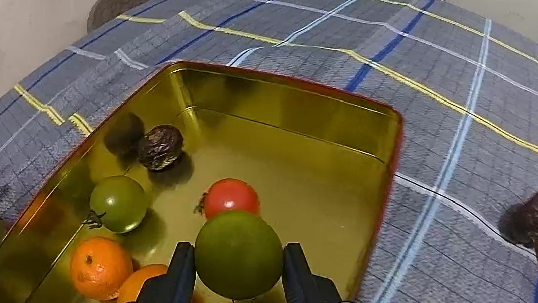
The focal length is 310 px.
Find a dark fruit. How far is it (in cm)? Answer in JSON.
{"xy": [159, 147], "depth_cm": 20.8}
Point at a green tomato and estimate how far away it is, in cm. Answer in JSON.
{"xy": [118, 200], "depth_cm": 17.3}
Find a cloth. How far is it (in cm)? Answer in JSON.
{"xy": [344, 29], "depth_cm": 32.4}
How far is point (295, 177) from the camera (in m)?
0.201
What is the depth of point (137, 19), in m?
0.448
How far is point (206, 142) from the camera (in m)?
0.233
